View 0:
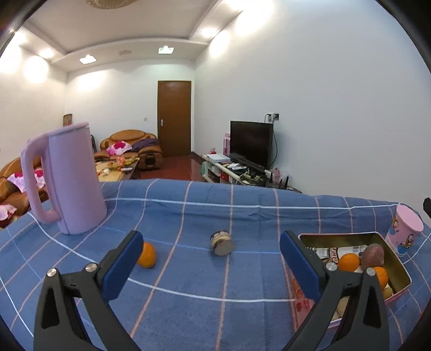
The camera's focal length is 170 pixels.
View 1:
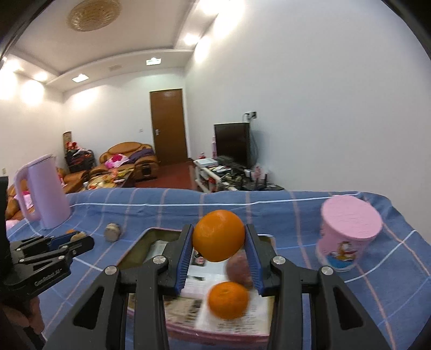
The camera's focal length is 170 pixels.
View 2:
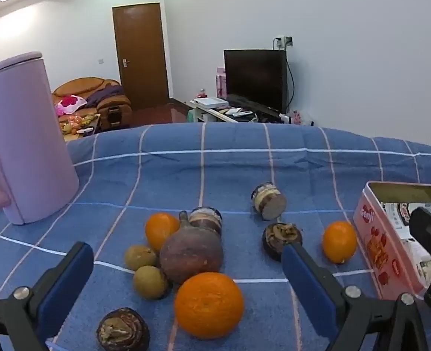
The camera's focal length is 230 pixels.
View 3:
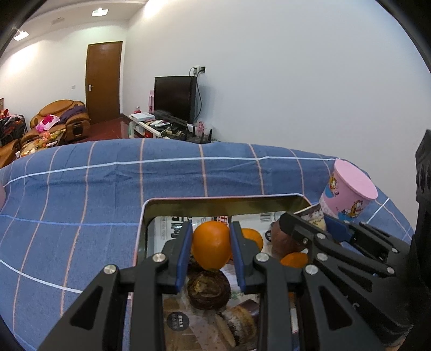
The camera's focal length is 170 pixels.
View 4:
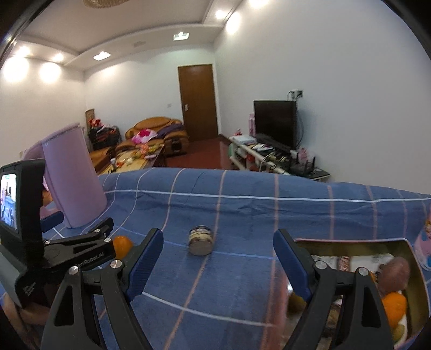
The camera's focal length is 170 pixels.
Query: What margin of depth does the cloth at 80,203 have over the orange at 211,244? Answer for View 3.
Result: Depth difference is 0.07 m.
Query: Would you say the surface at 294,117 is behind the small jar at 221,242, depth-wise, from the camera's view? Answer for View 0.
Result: yes
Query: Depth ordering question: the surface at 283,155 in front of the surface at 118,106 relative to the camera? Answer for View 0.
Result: yes
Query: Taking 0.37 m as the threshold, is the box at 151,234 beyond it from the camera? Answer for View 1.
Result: no
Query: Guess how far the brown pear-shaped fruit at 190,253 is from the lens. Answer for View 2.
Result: Estimated at 0.15 m.
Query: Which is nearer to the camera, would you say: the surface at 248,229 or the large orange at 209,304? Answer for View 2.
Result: The large orange at 209,304, by the look of it.
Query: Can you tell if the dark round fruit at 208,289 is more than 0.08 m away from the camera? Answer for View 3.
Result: yes
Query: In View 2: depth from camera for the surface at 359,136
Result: Roughly 0.30 m from the viewpoint.
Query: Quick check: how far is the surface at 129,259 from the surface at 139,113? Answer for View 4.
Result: Estimated: 4.36 m.
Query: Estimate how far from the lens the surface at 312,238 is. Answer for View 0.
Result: About 0.21 m.
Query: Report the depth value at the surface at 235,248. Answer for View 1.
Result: Somewhere near 0.11 m.
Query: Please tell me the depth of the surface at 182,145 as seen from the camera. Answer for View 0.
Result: 4.31 m.
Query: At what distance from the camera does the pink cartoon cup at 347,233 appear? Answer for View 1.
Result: The camera is 0.15 m from the pink cartoon cup at 347,233.
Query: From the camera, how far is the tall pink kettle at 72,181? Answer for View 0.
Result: It's about 0.23 m away.
